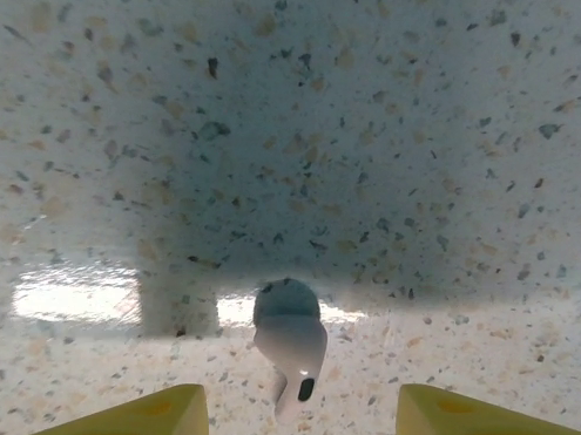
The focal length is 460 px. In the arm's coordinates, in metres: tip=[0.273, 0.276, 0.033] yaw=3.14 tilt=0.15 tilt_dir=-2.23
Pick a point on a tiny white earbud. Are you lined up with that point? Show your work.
Tiny white earbud: pixel (290, 344)
Where the gripper would land: (296, 371)
Error right in the image ≈ -0.001 m
Error up in the image ≈ 0.006 m
Image right, in the arm's axes = (cos(yaw), sin(yaw)) = (cos(3.14), sin(3.14)) = (-1.000, 0.002)
Image up, in the arm's axes = (-sin(yaw), cos(yaw)) = (-0.002, -1.000)
Move = error right * image right + error up * image up = -0.001 * (-1.000, 0.002) + 0.006 * (-0.002, -1.000) = (0.001, -0.006) m
Goal = tip + move = (0.273, 0.276) + (0.001, -0.006) = (0.274, 0.270) m
Length of the move = sqrt(0.001^2 + (-0.006)^2) = 0.006 m
Lined up (within 0.02 m)? 0.006 < 0.02, so yes
